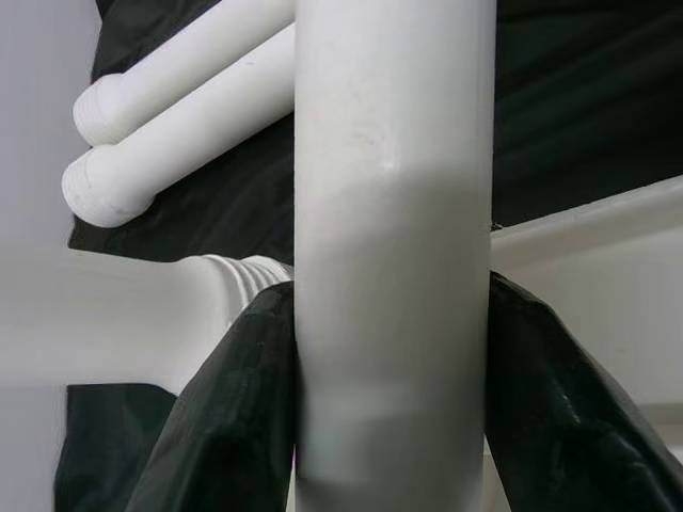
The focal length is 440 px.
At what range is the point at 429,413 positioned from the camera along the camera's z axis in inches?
2.71

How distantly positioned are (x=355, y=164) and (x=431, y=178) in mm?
12

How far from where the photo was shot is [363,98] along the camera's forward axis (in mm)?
67

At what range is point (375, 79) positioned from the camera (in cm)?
6.7

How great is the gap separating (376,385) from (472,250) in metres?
0.03

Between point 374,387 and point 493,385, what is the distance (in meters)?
0.02

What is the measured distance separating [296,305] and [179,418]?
0.085 ft

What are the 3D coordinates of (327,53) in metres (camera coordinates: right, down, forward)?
(-0.003, -0.032, 0.070)

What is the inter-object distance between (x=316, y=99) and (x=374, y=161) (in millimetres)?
15

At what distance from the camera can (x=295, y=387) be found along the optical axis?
0.07 meters

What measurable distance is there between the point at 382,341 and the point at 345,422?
0.048 ft

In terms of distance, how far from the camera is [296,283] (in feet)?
0.26

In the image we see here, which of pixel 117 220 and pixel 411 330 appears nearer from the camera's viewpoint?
pixel 411 330

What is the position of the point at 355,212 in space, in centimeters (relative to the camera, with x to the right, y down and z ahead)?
(0.2, -0.6, 6.7)

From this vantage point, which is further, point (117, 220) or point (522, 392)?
point (117, 220)

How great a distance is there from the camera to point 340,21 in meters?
0.07

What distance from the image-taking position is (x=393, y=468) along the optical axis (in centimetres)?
6.9

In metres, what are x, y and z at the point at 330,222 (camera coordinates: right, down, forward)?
(-0.002, -0.005, 0.069)

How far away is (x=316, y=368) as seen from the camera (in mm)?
71

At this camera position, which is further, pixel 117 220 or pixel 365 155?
pixel 117 220

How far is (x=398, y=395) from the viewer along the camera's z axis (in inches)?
2.67
